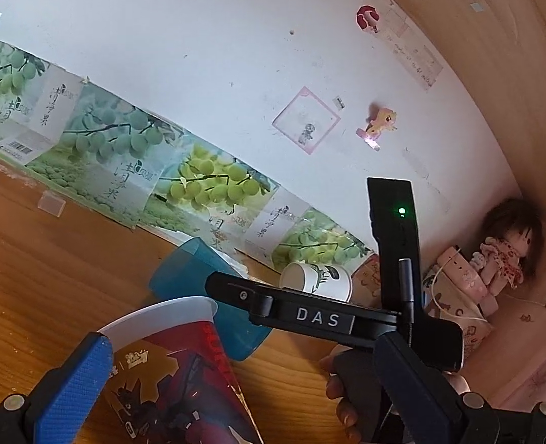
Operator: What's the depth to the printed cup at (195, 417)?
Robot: 4.6 inches
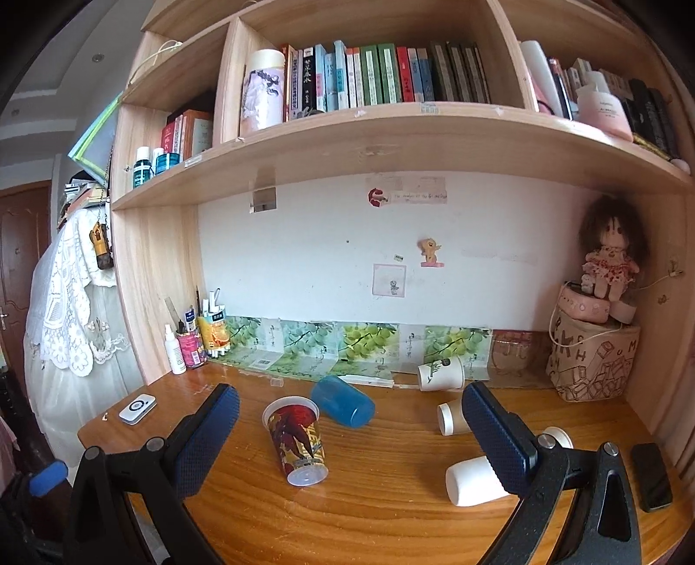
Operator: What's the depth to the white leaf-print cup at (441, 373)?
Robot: 19.0 inches
